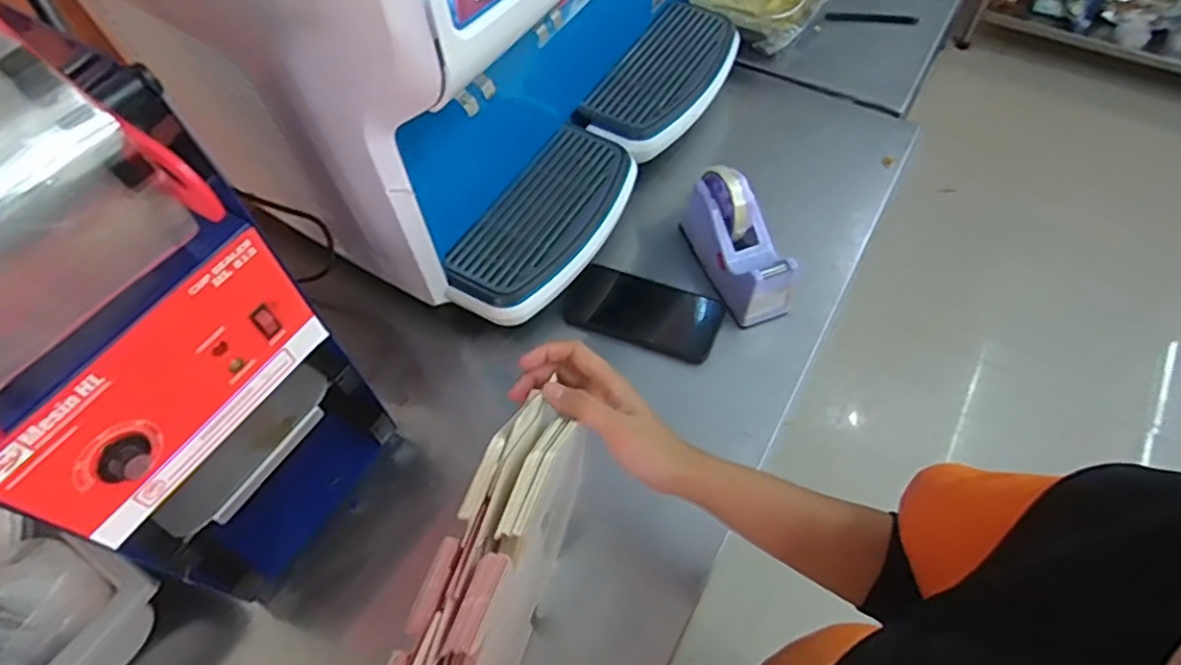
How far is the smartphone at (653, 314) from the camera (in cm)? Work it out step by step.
Opposite edges: (567, 292), (715, 338)
Physical size parallel to the image plane ≈ 17.4 cm
Size in pixels = √((715 - 567)² + (338 - 292)²) = 155 px
Focal length ≈ 680 px
Depth = focal length · physical size / size in pixels = 680 · 17.4 / 155 = 76.3 cm
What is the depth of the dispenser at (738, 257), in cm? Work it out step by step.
Opposite edges: (703, 172), (785, 314)
Physical size parallel to the image plane ≈ 18.0 cm
Size in pixels = √((785 - 703)² + (314 - 172)²) = 164 px
Depth = focal length · physical size / size in pixels = 680 · 18.0 / 164 = 74.6 cm
